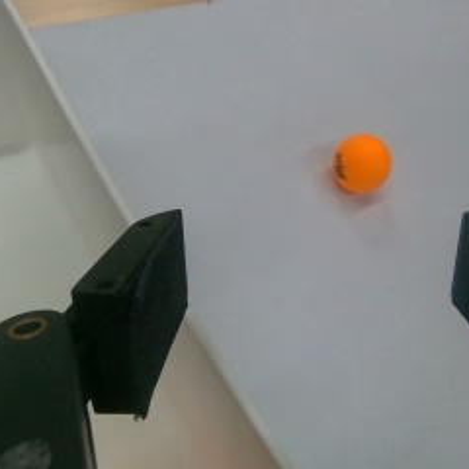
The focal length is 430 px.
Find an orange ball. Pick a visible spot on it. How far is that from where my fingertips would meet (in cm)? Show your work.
Where the fingertips would meet: at (315, 242), depth ≈ 11.2 cm
Orange ball: at (362, 161), depth ≈ 28.1 cm
Forward = object depth - fingertip depth = 28.1 - 11.2 = 16.9 cm
Right of the fingertips ≈ 4.6 cm
Down from the fingertips ≈ -5.1 cm
Total distance = √(forward² + right² + down²) = √(16.9² + 4.6² + (-5.1)²) = 18.2 cm
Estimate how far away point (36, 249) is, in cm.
22.4
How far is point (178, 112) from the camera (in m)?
0.303
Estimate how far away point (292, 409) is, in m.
0.220
